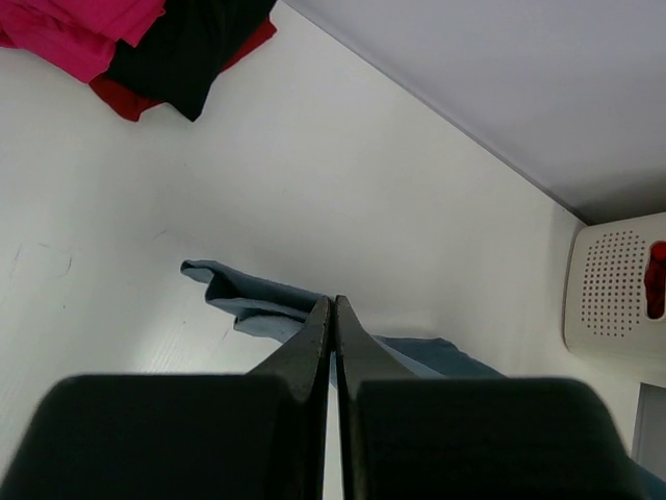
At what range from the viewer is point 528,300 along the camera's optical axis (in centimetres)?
65.7

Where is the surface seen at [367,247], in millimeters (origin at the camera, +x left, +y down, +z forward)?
(-41, -8, 531)

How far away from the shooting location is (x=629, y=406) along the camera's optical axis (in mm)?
756

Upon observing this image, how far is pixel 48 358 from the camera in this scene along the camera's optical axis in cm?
36.8

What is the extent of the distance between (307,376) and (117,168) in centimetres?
40.9

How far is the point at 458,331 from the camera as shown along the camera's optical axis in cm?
58.6

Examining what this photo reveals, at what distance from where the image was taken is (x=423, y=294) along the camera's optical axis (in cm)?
56.4

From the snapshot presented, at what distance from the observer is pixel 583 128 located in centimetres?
56.6

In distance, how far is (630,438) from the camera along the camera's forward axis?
0.750 metres

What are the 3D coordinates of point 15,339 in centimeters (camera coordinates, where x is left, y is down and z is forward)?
(28.6, 7.6, 35.8)

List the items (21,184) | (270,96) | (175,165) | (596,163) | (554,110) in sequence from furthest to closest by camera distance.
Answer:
(596,163) > (554,110) > (270,96) > (175,165) > (21,184)

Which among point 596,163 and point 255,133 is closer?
point 255,133

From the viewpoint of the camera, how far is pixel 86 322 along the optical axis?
15.11 inches

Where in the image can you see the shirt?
(245, 295)

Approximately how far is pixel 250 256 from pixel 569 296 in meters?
0.549

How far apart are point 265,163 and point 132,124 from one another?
14.4 cm

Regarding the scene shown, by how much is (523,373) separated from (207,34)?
63.3cm

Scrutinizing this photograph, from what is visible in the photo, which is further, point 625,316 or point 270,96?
point 625,316

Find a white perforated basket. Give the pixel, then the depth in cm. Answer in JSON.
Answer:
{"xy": [614, 286], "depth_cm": 62.1}
